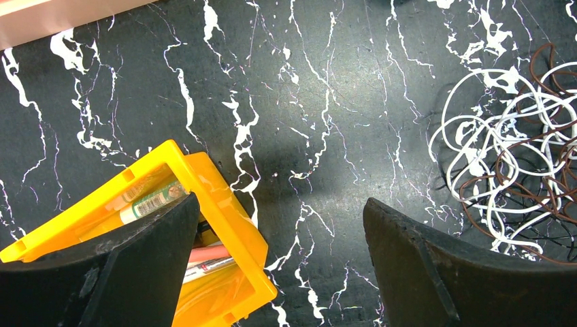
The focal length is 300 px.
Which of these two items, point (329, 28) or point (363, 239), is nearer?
point (329, 28)

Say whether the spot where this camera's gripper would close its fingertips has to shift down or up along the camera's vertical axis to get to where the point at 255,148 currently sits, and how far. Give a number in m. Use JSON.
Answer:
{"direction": "up", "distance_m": 0.033}

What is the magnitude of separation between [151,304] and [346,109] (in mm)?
200

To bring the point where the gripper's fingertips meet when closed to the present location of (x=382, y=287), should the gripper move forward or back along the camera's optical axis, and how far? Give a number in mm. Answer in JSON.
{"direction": "back", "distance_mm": 29}

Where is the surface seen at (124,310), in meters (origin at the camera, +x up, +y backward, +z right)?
(-0.040, -0.082, -0.045)

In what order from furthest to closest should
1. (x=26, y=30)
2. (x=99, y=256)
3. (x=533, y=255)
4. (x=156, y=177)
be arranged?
(x=533, y=255) > (x=26, y=30) > (x=156, y=177) > (x=99, y=256)

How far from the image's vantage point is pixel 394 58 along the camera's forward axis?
9.41 inches

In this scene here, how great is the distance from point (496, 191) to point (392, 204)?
0.261 feet

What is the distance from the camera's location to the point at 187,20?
9.52 inches

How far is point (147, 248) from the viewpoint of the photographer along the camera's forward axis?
9.5 cm

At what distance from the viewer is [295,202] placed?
0.26 metres

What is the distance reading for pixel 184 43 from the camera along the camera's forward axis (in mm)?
244

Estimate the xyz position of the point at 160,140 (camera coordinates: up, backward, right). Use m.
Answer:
(0.022, -0.255, -0.107)

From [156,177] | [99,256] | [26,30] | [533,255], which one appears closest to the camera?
[99,256]

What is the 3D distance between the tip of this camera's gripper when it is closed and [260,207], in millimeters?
112

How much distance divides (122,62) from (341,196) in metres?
0.22

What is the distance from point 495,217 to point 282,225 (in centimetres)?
18.4

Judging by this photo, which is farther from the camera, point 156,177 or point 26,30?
point 26,30

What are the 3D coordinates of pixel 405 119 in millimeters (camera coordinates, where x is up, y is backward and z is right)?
(39, -244, 102)

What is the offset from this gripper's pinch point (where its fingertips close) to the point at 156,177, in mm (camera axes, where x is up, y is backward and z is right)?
(10, -60, -88)

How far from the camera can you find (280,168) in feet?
0.83

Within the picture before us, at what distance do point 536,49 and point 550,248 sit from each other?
0.17m

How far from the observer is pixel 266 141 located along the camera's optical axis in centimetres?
25.1

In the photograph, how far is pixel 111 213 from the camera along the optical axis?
0.762ft

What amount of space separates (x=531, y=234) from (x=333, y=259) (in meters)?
0.17

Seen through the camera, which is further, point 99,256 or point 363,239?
point 363,239

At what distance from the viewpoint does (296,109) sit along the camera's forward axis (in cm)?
24.7
